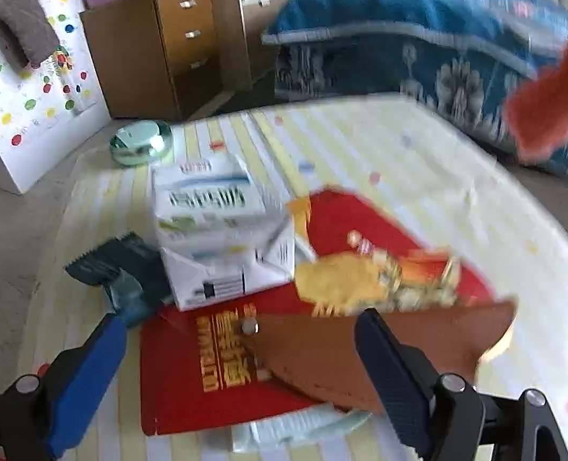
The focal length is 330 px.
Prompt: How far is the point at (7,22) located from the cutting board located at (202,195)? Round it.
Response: cutting board not visible

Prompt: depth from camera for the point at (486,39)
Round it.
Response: 36 cm

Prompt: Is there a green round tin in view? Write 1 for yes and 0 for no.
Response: 1

